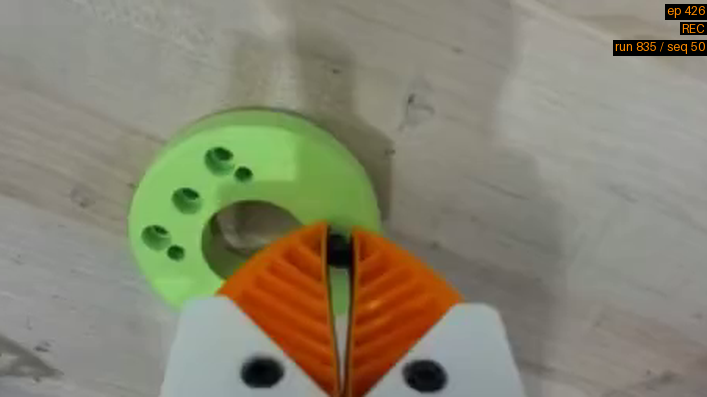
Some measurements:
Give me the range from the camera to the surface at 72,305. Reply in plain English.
It's about 23.1 cm away.
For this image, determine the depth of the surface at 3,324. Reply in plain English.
23.4 cm, roughly.
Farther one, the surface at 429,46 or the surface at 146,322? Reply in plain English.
The surface at 146,322 is deeper.
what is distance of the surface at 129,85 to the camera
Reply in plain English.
18.8 cm, roughly.
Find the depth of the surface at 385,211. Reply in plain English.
The surface at 385,211 sits about 21.5 cm away.
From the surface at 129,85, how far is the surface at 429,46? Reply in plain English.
It's about 9.9 cm.
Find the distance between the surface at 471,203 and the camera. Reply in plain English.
Roughly 21.5 cm from the viewpoint.
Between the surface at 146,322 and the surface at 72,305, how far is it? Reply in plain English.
3.1 cm or so.
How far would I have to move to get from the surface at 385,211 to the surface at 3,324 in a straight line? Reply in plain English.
Close to 16.9 cm.
